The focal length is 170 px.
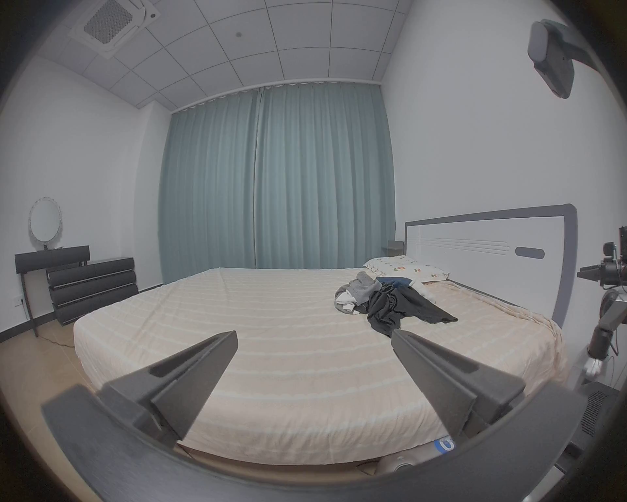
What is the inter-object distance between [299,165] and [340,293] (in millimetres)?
1651

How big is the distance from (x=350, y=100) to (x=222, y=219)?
230.6 cm

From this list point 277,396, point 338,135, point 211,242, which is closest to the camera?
point 277,396

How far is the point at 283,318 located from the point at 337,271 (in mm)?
976

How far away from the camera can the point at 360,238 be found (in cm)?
195.5

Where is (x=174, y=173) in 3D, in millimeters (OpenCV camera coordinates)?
(-2048, -1145, 1937)

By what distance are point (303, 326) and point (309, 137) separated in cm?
208.7

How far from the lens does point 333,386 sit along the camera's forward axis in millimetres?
316

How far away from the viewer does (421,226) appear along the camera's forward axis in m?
1.313

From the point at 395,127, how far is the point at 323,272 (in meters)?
1.878

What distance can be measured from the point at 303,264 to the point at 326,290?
1.011 m

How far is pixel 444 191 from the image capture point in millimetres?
995

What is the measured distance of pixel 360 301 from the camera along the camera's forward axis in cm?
67.2

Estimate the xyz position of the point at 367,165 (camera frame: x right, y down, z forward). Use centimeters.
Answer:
(66.1, -102.0, 186.3)

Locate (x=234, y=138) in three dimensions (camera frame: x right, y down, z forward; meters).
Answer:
(-1.037, -1.482, 1.870)

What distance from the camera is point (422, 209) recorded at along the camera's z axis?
1.313 metres

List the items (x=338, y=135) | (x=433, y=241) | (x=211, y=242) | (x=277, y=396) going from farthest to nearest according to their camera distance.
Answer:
1. (x=211, y=242)
2. (x=338, y=135)
3. (x=433, y=241)
4. (x=277, y=396)

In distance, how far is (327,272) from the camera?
1540 mm

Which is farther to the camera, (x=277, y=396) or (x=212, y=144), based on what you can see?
(x=212, y=144)

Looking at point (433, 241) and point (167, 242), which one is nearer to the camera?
point (433, 241)

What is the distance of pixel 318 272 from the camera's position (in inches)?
62.07

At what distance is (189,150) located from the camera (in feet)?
6.235

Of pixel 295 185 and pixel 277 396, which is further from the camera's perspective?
pixel 295 185
